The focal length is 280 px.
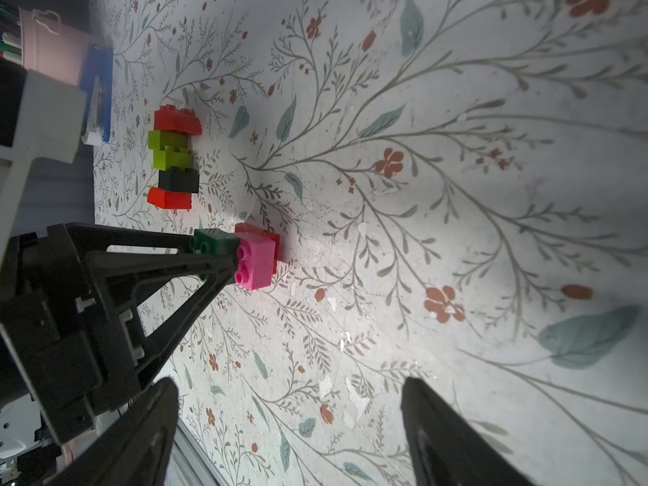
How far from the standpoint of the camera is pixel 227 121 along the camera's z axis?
25.7cm

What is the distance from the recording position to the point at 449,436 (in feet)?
0.24

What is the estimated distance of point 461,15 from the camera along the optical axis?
5.46 inches

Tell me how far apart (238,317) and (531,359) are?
0.22 metres

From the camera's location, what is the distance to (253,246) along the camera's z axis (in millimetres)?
188

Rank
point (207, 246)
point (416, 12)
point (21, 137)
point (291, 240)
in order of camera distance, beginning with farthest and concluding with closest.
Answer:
point (291, 240) → point (207, 246) → point (416, 12) → point (21, 137)

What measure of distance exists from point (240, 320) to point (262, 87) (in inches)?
7.77

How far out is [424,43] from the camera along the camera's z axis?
149mm

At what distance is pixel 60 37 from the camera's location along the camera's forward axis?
1.348ft

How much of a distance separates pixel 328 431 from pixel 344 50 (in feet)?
0.80

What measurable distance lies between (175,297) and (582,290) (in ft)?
1.23

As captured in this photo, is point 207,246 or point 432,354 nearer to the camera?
point 432,354

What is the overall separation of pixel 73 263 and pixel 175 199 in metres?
0.18

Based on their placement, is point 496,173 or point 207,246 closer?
point 496,173

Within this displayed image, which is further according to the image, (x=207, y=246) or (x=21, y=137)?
(x=207, y=246)

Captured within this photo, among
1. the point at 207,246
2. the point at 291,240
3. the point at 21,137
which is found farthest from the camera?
the point at 291,240

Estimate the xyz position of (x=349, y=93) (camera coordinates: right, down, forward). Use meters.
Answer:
(0.015, -0.088, 0.177)

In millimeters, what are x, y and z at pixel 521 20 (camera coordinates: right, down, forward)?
(82, -88, 126)

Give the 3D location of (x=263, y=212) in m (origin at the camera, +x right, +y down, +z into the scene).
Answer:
(-0.053, -0.025, 0.234)

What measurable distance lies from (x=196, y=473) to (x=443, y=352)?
14.26 inches

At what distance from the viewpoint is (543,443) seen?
133 millimetres

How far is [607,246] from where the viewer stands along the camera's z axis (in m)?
0.12

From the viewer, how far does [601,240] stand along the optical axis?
0.387 ft
